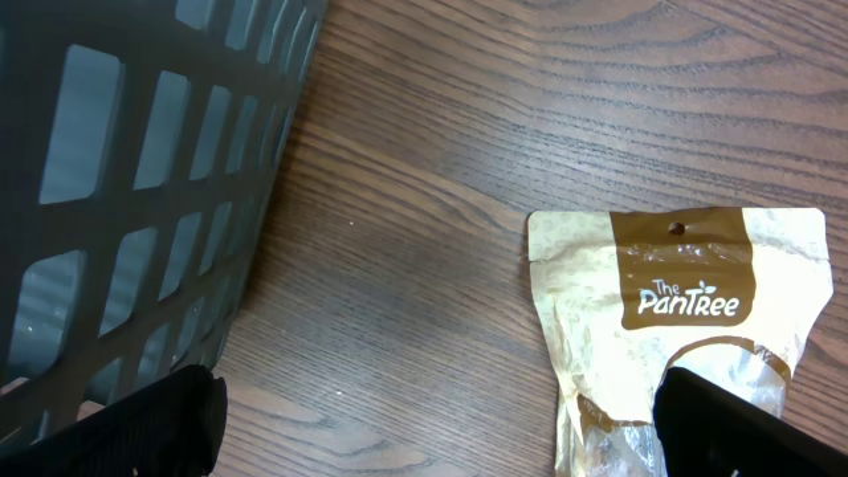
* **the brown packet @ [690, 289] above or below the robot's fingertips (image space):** Above.
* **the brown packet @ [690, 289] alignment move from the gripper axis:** 13.5 centimeters to the right, 4.6 centimeters down.
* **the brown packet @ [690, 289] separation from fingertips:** 18.2 centimeters.
